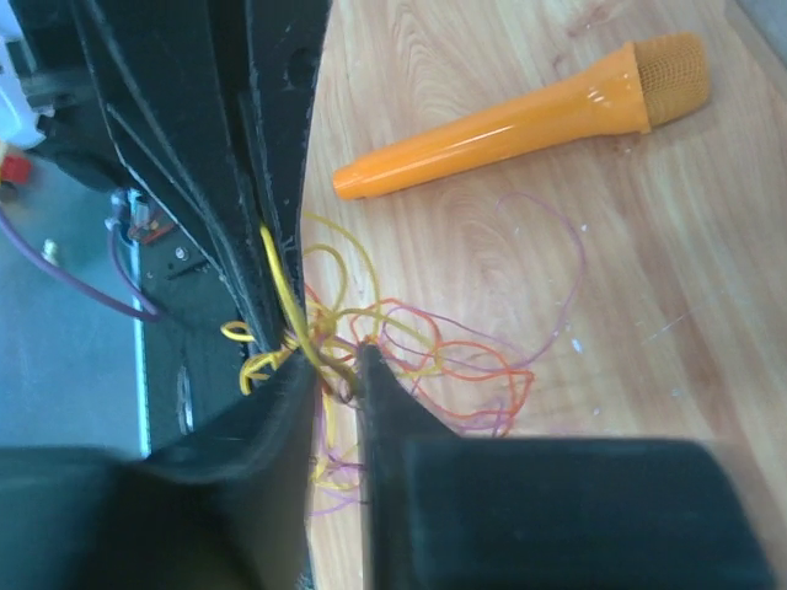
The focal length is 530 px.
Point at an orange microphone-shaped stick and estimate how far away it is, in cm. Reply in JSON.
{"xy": [643, 86], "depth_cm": 27.0}
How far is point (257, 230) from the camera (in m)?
0.129
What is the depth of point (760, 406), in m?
0.255
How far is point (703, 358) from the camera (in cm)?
27.0
